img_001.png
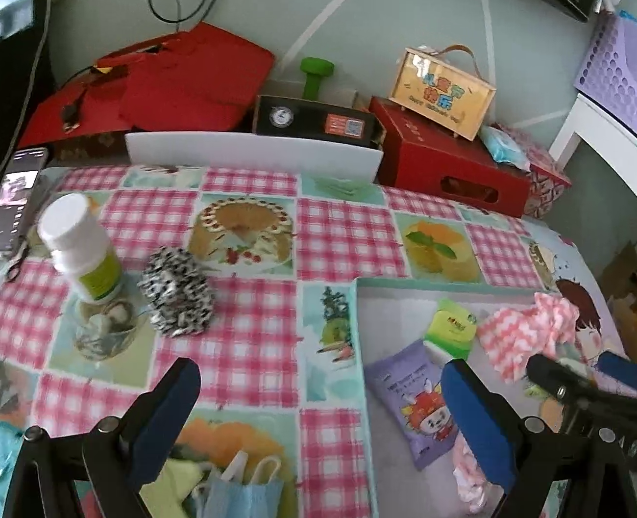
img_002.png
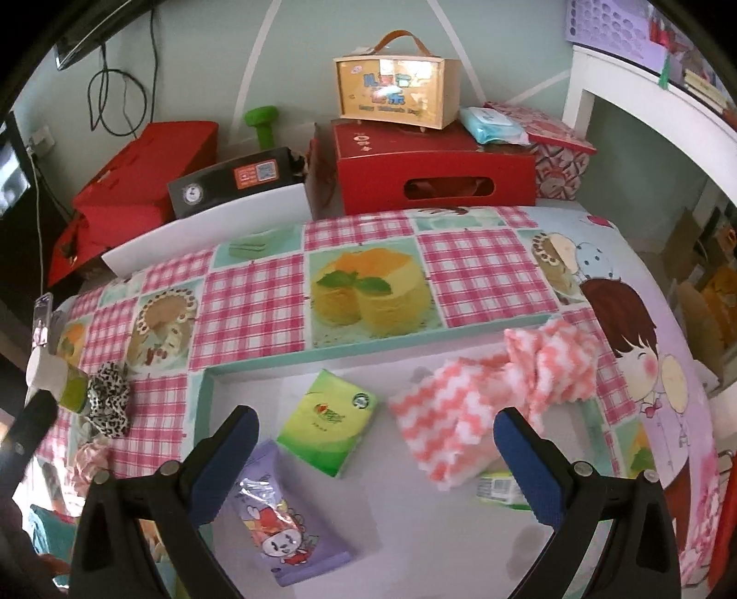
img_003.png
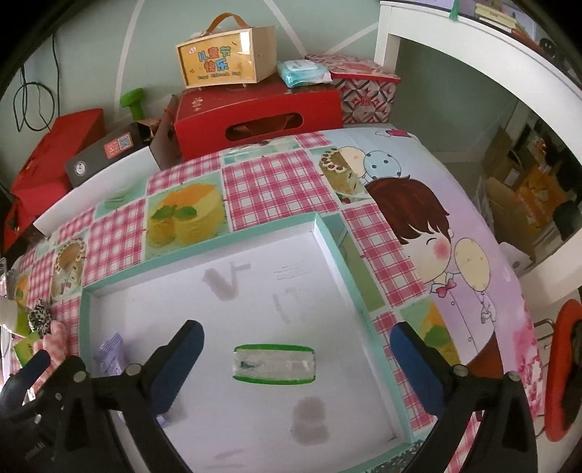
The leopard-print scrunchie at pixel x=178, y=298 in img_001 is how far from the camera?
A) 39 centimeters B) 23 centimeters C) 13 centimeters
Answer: B
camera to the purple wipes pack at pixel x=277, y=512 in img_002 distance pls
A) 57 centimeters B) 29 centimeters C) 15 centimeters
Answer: C
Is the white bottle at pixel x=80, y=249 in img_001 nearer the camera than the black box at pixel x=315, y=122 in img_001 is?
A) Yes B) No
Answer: A
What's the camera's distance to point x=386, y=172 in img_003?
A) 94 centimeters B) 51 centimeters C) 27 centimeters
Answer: C
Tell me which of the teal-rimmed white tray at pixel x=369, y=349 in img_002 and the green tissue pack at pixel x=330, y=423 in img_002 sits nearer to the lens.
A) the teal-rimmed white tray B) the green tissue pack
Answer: B
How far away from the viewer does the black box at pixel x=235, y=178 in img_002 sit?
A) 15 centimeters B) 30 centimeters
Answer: B
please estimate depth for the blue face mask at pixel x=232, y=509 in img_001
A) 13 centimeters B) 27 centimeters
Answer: A
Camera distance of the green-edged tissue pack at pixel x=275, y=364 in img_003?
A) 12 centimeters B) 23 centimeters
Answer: A
